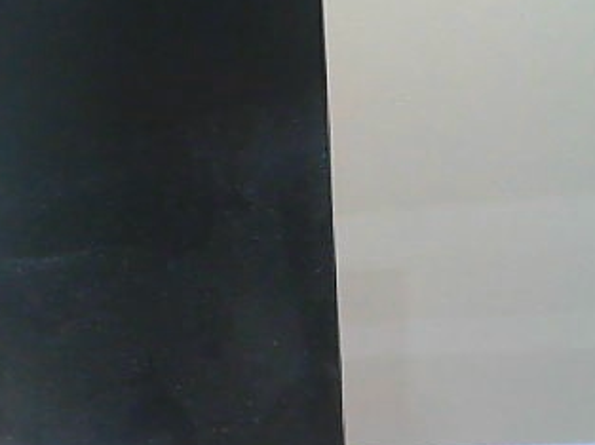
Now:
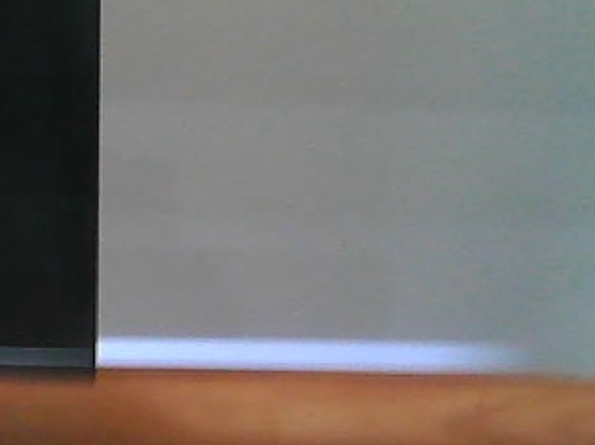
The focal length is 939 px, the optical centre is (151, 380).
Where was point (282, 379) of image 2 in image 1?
out of view
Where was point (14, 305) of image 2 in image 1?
out of view
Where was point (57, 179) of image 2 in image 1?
[297, 340]
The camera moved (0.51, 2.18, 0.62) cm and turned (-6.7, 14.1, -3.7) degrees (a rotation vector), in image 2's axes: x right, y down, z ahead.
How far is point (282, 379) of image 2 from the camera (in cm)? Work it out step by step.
Match in image 1: out of view, so can't triangulate
Depth: about 65.8 cm
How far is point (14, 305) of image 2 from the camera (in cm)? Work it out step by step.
Match in image 1: out of view, so can't triangulate
Depth: about 43.8 cm
